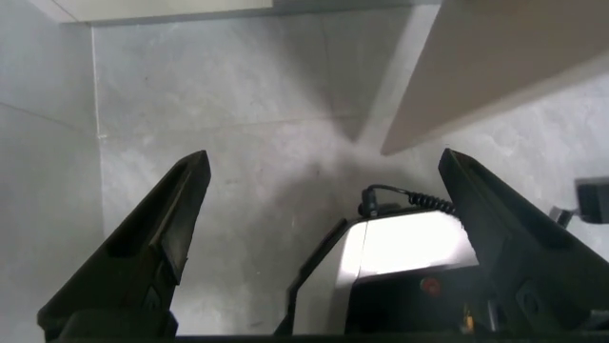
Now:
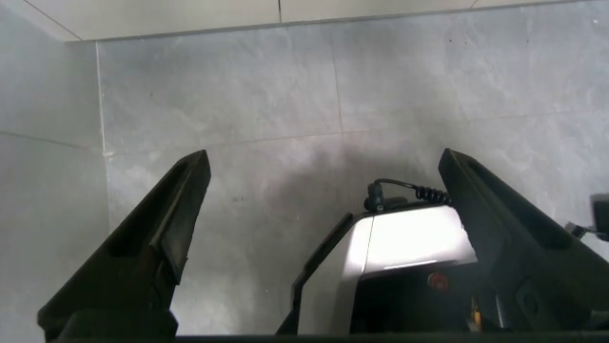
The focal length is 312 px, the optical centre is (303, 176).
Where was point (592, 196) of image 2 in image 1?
[576, 180]
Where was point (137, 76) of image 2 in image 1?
[132, 61]
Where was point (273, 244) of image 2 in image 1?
[266, 227]
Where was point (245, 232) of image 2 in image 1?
[237, 215]
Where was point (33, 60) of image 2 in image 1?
[30, 37]
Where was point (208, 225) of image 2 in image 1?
[202, 208]
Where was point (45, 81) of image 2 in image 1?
[41, 59]
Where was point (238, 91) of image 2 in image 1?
[232, 77]
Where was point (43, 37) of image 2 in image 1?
[39, 16]
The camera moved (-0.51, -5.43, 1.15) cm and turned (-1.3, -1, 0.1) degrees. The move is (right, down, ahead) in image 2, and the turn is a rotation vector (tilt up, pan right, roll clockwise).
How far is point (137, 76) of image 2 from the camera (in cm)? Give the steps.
In image 1: (132, 61)
Lens distortion: small
Without the rotation = (132, 61) rotated by (1.3, 1, -0.1) degrees = (137, 54)
Parallax in y = 54 - 76 = -22 px
Pixels from centre = 54 - 176 = -122 px
Depth = (focal length · move down - pixels from centre · move ahead) / parallax = (312 · (-5.43) - (-122) · 1.15) / (-22) = (-1694.16 - (-140.3)) / (-22) = -1553.86 / (-22) = 70.6 cm
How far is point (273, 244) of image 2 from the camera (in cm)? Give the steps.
In image 1: (266, 227)
Lens distortion: small
Without the rotation = (266, 227) rotated by (1.3, 1, -0.1) degrees = (272, 220)
Parallax in y = 220 - 244 = -24 px
Pixels from centre = 220 - 176 = 44 px
Depth = (focal length · move down - pixels from centre · move ahead) / parallax = (312 · (-5.43) - 44 · 1.15) / (-24) = (-1694.16 - 50.6) / (-24) = -1744.76 / (-24) = 72.7 cm
